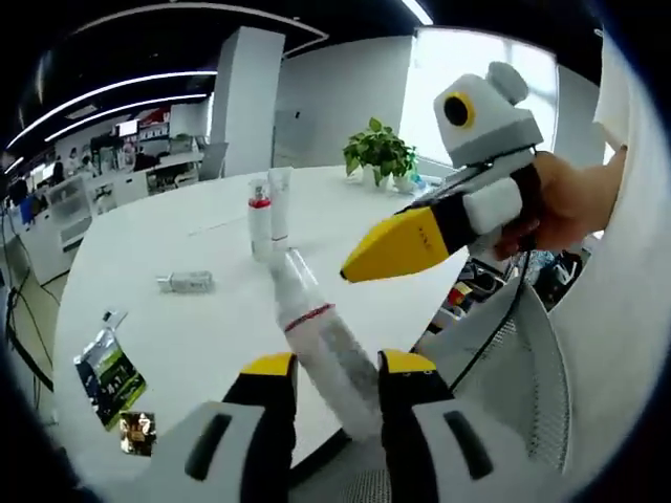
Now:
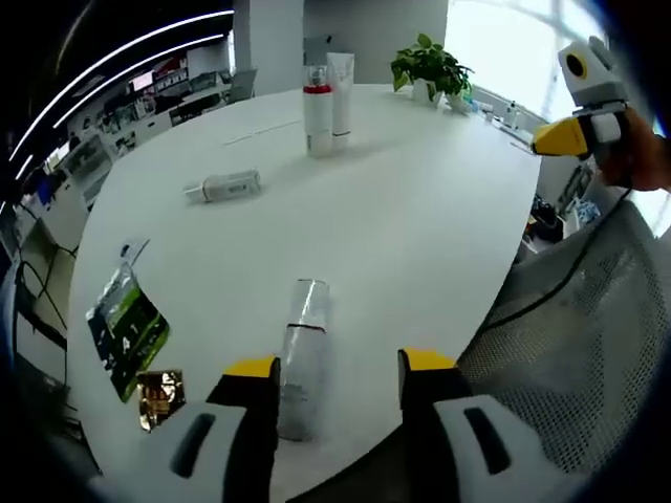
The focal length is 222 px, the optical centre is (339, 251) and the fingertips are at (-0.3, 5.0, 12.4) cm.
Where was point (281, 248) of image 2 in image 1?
[225, 337]
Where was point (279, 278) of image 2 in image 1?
[223, 358]
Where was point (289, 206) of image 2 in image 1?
[233, 304]
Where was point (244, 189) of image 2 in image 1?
[201, 286]
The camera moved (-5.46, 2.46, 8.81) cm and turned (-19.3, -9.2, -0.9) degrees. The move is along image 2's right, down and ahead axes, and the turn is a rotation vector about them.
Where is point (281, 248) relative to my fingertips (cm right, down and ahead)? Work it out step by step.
In image 1: (225, 337)
Lens distortion: too large to triangulate
Estimated depth ~ 22.7 cm
Right of the camera = (x - centre x) * depth / focal length = (281 - 339) * 22.7 / 222 = -5.9 cm
Down from the camera = (y - centre y) * depth / focal length = (248 - 251) * 22.7 / 222 = -0.3 cm
From the fingertips = (right, down, depth) - fingertips = (-5.9, -0.3, 22.7) - (-0.3, 5.0, 12.4) = (-5.6, -5.3, 10.3) cm
Would closing now pinch that exact spot? no
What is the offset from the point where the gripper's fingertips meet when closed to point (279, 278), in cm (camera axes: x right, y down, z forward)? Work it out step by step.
In image 1: (223, 358)
Lens distortion: too large to triangulate
Estimated depth ~ 20.4 cm
Right of the camera ~ -5.7 cm
Down from the camera ~ 2.5 cm
From the fingertips = (right, down, depth) - fingertips = (-5.7, 2.5, 20.4) - (-0.3, 5.0, 12.4) = (-5.4, -2.5, 8.0) cm
Would closing now pinch that exact spot? no
